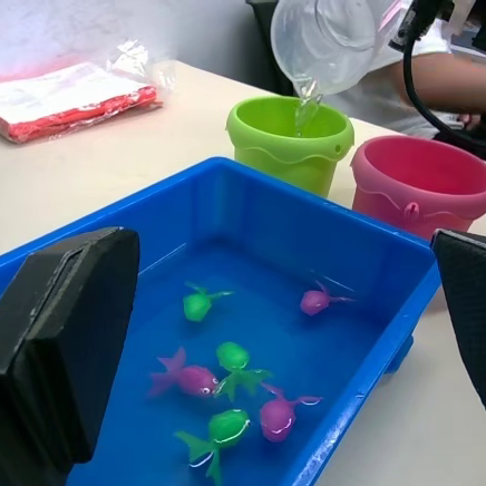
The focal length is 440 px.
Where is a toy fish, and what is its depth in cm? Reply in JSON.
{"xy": [233, 359], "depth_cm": 26.0}
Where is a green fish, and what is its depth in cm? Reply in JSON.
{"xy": [229, 426], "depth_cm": 22.1}
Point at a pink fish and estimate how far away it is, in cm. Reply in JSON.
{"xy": [194, 379], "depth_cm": 24.7}
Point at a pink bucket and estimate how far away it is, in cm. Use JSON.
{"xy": [425, 194], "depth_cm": 30.0}
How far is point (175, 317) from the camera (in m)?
0.302
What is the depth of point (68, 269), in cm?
6.8
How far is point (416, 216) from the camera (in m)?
0.305
